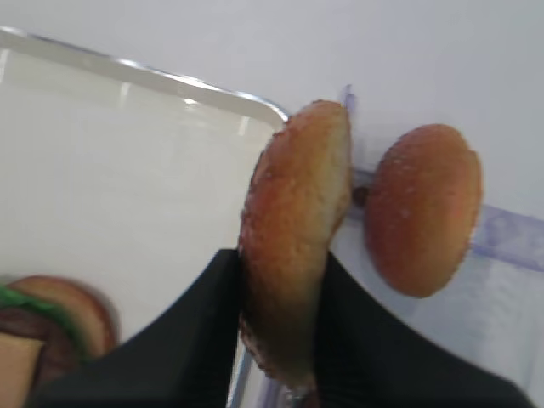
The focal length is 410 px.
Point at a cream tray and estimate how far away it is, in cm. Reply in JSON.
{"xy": [128, 170], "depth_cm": 27.2}
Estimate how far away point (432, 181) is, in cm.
19.2
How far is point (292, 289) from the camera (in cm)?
9.8
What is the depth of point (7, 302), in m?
0.251
